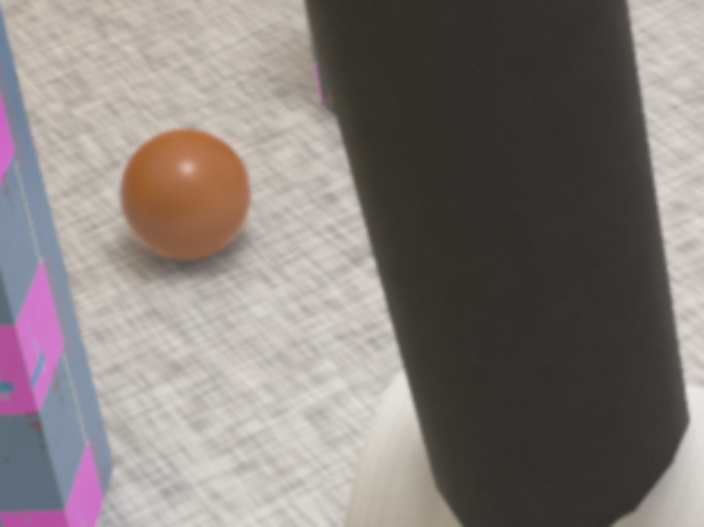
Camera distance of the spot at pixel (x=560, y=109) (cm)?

Approx. 49.2 centimetres.

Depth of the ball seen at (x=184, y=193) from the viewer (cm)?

Approx. 92.8 centimetres.

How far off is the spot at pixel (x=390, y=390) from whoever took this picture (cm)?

Approx. 63.0 centimetres.

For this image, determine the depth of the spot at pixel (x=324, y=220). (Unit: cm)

Approx. 97.7 centimetres.

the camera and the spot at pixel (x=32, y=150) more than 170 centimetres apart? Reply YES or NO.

NO.

